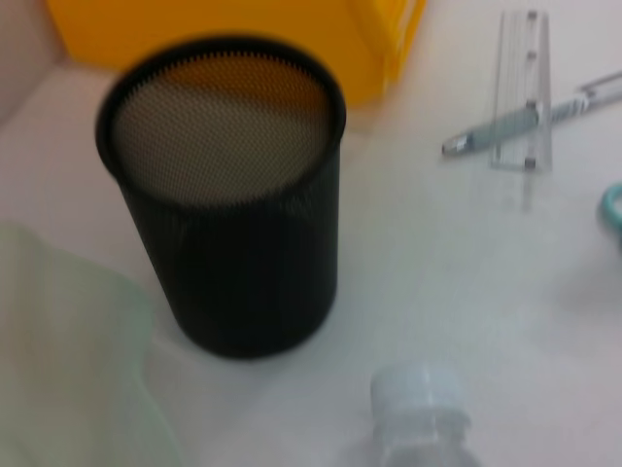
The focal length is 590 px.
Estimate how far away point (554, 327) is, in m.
0.26
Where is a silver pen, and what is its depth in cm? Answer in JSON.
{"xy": [604, 91], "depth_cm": 33.8}
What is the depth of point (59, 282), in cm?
24.9
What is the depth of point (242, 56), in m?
0.22
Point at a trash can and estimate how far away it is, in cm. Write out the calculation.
Location: (219, 135)
Opposite edges: (183, 45), (315, 328)
Apparent size = √((315 - 183)² + (328 - 45)²) = 312 px
Real size ≈ 12.6 cm
Depth = focal length · real size / apparent size = 590 · 12.6 / 312 = 23.8 cm
